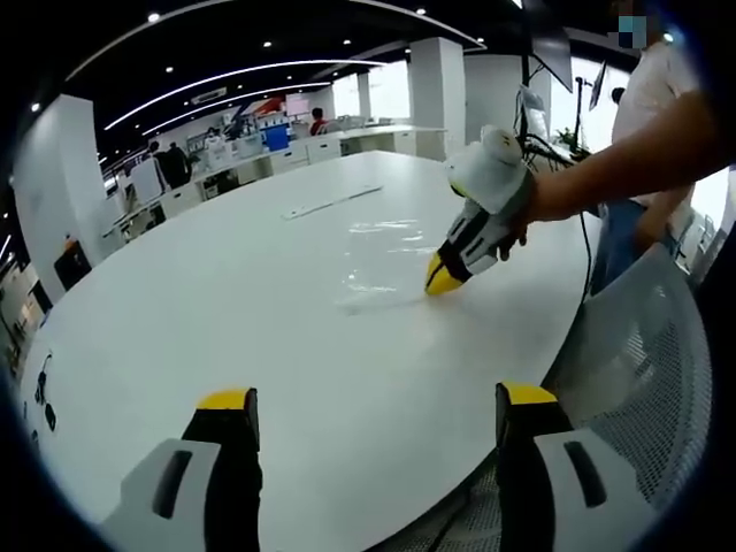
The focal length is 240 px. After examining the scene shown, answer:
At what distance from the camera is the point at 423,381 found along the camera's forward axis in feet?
0.738

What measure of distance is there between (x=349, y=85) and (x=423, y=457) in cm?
754.2

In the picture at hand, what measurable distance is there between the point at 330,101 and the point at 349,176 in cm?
701.4

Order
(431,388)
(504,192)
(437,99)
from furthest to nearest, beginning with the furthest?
(437,99)
(431,388)
(504,192)

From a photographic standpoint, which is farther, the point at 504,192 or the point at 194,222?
the point at 194,222

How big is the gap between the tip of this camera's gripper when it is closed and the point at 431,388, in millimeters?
122

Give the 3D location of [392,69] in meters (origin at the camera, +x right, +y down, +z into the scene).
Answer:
(0.376, -4.888, 4.124)

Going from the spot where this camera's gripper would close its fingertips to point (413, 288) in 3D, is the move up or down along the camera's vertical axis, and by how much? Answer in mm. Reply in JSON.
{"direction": "up", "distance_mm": 39}

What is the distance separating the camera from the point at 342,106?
5.630 m

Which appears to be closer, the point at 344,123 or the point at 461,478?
the point at 461,478

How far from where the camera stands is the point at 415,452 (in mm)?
167

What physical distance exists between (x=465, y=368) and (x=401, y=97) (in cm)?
586.3

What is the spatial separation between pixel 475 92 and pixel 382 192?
5.050 metres

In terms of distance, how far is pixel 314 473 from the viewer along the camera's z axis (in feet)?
0.504

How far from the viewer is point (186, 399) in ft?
0.648

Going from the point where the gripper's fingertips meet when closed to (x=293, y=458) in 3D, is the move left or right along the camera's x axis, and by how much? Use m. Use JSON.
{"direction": "left", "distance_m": 0.070}

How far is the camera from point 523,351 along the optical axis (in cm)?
23.6

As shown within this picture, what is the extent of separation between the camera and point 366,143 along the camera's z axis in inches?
118.40

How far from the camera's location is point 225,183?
3.733 m

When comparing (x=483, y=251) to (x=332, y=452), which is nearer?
(x=332, y=452)

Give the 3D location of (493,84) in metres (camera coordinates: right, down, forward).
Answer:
(2.304, -3.833, 3.232)

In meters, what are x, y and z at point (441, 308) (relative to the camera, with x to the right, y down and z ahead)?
(0.082, 0.037, 0.303)

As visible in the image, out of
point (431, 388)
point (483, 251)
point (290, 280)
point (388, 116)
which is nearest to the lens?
point (431, 388)

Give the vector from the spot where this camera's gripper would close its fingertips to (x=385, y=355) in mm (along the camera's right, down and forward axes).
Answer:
(12, 31, 128)

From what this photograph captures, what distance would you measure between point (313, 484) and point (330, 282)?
272 millimetres

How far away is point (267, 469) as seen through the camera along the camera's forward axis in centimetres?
15.1

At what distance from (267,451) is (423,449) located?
0.140m
